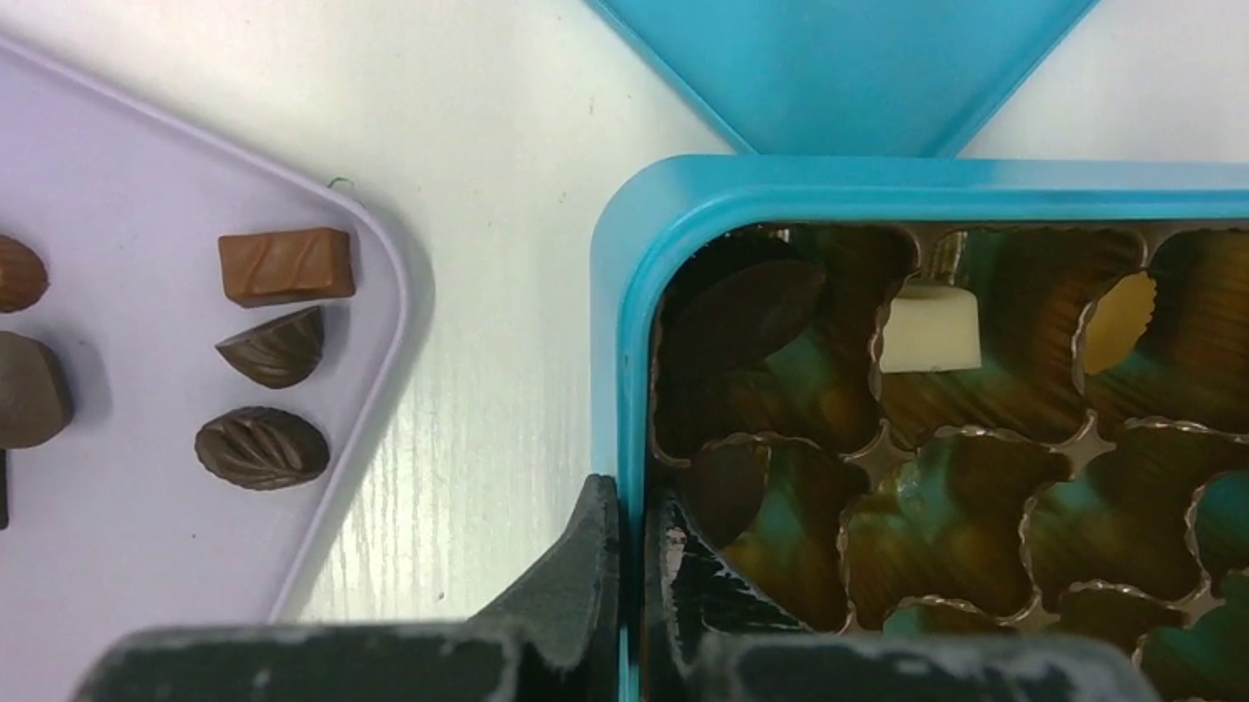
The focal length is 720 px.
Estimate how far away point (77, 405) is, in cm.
22.1
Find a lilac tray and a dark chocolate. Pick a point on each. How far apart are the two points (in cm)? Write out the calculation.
Lilac tray: at (138, 544), depth: about 22.4 cm
Dark chocolate: at (260, 448), depth: about 21.2 cm
Difference in the image plane: about 5.5 cm
Depth difference = 22.4 - 21.2 = 1.2 cm
Distance = sqrt(difference in the image plane^2 + depth difference^2) = sqrt(5.5^2 + 1.2^2) = 5.6 cm
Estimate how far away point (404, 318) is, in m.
0.227
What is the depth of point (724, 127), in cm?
23.2
